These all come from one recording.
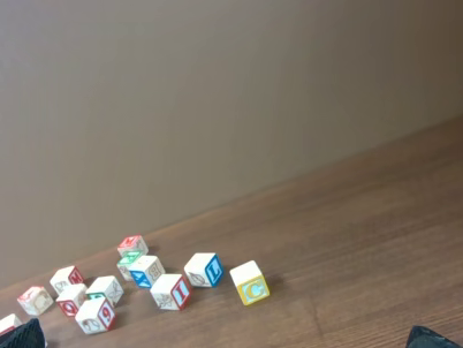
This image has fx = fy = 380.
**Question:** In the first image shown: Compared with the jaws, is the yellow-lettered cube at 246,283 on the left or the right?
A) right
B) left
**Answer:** A)

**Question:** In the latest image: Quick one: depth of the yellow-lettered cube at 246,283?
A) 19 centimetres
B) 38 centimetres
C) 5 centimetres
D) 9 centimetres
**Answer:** B)

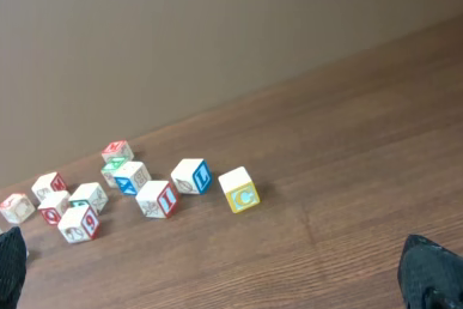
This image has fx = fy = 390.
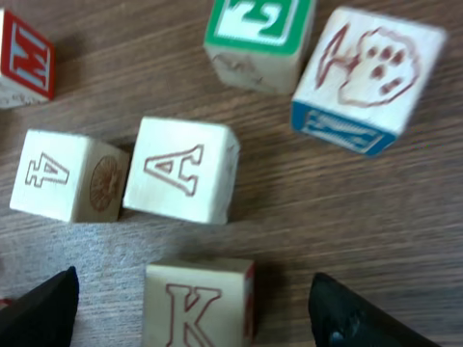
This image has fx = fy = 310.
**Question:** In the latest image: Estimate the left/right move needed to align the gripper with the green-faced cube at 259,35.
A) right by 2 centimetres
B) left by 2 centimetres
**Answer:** A)

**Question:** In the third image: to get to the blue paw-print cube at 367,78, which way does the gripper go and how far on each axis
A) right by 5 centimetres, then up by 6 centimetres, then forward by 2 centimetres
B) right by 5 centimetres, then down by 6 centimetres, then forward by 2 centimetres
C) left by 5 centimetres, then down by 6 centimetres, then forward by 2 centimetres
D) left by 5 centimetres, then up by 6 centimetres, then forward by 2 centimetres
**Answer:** A)

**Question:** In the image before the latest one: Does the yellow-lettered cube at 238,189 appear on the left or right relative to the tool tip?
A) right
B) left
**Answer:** A)

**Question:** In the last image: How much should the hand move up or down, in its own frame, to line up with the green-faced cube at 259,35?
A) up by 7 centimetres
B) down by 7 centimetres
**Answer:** A)

